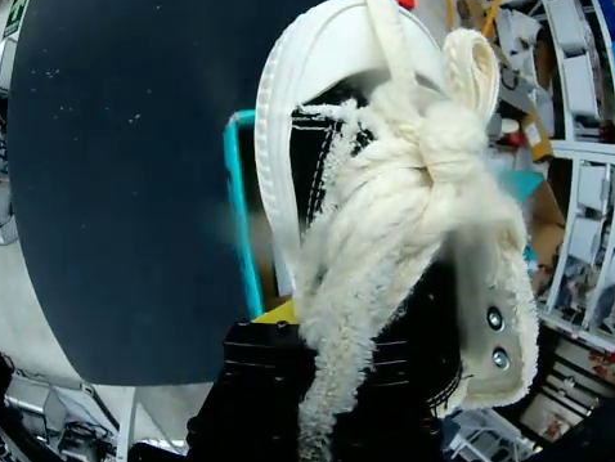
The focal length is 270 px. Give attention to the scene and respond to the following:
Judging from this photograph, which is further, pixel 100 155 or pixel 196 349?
pixel 196 349

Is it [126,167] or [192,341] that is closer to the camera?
[126,167]

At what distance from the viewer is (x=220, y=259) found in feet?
1.256

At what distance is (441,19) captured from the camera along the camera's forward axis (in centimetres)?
118.6

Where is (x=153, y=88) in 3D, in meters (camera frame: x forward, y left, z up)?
(0.285, 0.210, 0.183)

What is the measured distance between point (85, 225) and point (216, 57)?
0.306 meters

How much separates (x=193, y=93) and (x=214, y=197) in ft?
0.480

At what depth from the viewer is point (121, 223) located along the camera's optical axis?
31.9 centimetres

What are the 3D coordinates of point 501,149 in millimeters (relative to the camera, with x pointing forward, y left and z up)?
(1317, -1199, 467)

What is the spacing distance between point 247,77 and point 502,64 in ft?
5.323

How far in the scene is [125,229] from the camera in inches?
12.70

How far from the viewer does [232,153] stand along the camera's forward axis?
207 mm

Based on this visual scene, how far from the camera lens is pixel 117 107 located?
0.898 ft

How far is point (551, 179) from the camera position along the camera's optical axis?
4.087 feet

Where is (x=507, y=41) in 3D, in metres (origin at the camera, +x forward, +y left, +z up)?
(1.243, -1.511, 1.366)

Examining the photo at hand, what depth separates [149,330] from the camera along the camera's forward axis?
1.219 ft

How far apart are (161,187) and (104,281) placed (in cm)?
17.9

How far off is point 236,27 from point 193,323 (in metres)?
0.452

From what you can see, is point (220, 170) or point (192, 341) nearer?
point (220, 170)

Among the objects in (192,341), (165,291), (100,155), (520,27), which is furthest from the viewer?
(520,27)

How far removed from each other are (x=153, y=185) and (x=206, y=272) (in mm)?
145

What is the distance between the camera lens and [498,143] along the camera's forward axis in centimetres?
131.5

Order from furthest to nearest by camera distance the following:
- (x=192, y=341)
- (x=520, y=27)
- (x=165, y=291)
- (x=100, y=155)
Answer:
(x=520, y=27), (x=192, y=341), (x=165, y=291), (x=100, y=155)
